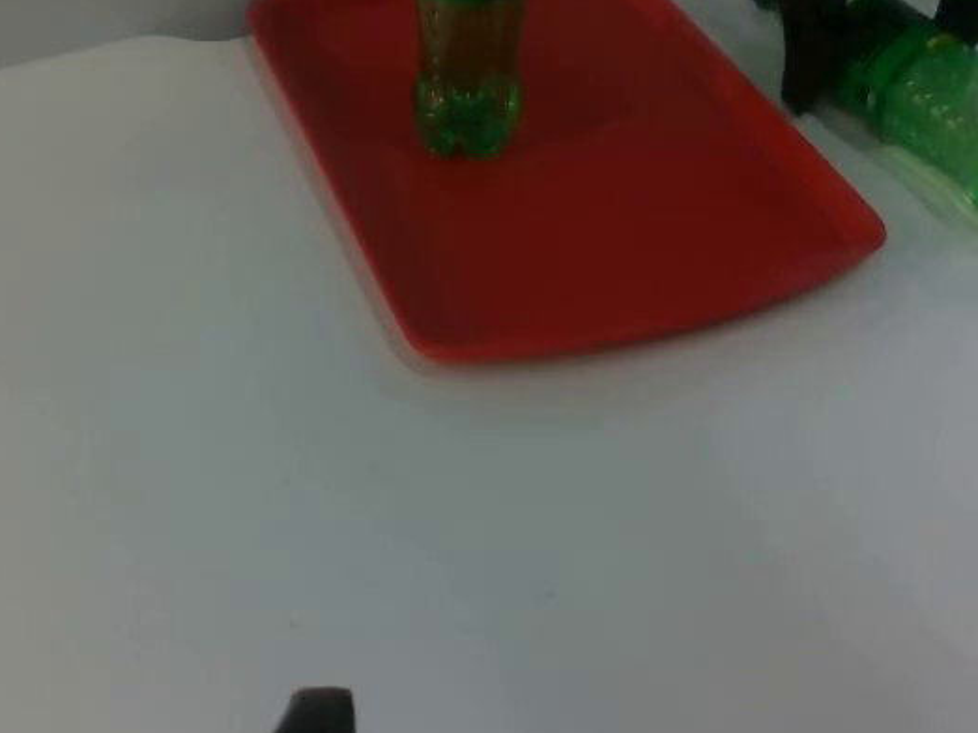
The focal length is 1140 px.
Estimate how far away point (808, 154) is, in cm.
62.6
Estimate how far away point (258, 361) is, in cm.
54.5
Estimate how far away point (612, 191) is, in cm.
62.2
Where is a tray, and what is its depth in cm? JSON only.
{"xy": [655, 204], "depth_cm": 61.5}
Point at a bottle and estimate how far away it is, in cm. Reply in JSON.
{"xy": [468, 88], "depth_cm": 61.1}
